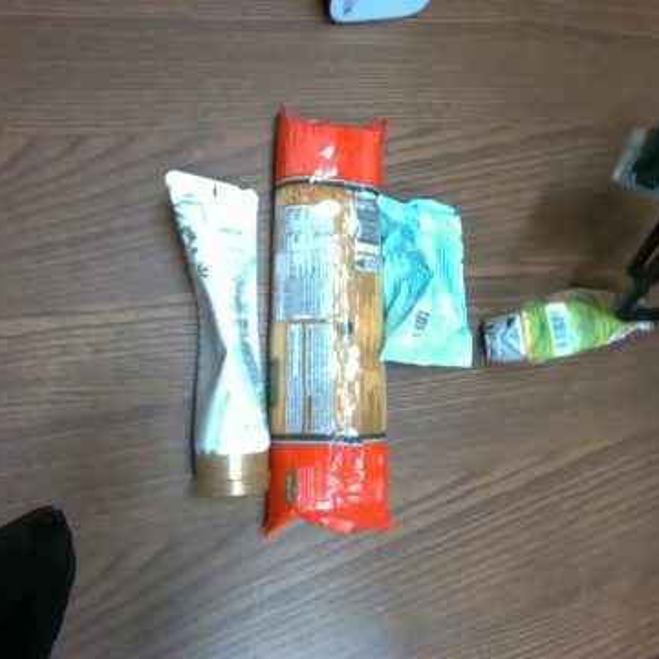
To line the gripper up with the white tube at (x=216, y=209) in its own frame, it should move 106 millimeters left and 30 millimeters down.
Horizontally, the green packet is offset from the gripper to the right.
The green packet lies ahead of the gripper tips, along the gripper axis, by 331 millimeters.
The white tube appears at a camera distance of 399 millimeters.
